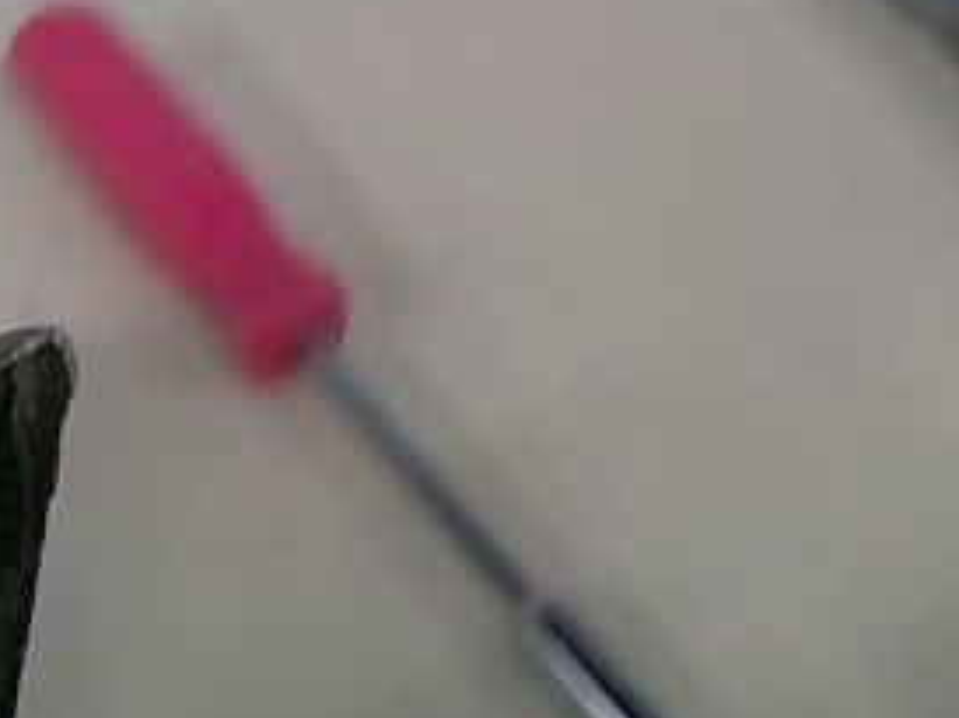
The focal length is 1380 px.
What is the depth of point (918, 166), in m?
0.24
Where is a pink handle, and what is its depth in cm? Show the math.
Position in the image: (173, 180)
Endpoints: (131, 222), (223, 147)
Size in the image = √((223 - 131)² + (222 - 147)²) = 119 px
Actual size ≈ 1.9 cm
Distance from the camera = focal length × actual size / size in the image = 1380 × 1.9 / 119 = 22.0 cm
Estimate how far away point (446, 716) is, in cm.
16.7
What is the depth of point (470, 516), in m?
0.19
